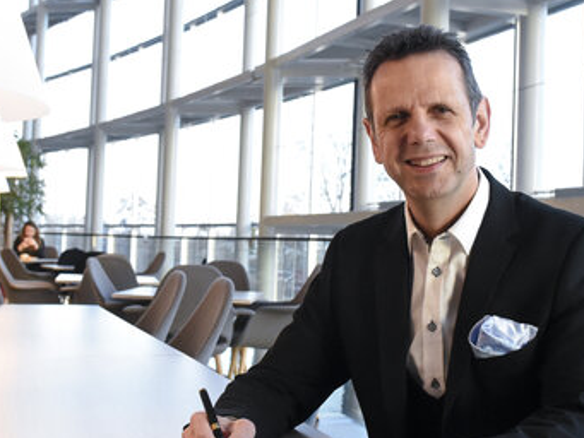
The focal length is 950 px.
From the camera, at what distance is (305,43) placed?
10.9 m

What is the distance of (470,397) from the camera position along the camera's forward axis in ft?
4.62

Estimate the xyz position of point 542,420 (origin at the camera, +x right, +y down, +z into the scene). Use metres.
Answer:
(0.33, 0.27, 1.26)

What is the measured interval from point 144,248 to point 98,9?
6.66m

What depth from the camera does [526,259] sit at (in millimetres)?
1425

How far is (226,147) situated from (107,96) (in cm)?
372

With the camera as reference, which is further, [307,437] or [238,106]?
[238,106]

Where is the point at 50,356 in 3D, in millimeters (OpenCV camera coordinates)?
(-620, 354, 2429)

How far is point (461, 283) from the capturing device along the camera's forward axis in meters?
1.51

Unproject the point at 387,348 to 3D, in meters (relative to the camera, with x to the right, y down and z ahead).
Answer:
(0.15, 0.21, 1.51)

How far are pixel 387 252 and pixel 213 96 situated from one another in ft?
39.6

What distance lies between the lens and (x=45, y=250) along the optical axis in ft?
44.7

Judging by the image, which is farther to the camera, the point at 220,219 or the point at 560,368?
the point at 220,219

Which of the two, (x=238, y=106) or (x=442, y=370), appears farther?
(x=238, y=106)

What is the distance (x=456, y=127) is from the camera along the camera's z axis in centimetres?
155

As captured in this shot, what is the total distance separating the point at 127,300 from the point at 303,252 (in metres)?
2.39

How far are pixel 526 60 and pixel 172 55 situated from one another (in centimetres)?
723

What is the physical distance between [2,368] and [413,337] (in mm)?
1102

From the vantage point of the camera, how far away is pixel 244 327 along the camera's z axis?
589 cm

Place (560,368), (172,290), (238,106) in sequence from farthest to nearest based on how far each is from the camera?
(238,106), (172,290), (560,368)

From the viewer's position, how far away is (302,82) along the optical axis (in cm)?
1212

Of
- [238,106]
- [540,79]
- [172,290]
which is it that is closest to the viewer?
[172,290]

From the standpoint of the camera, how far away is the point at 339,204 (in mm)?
11488
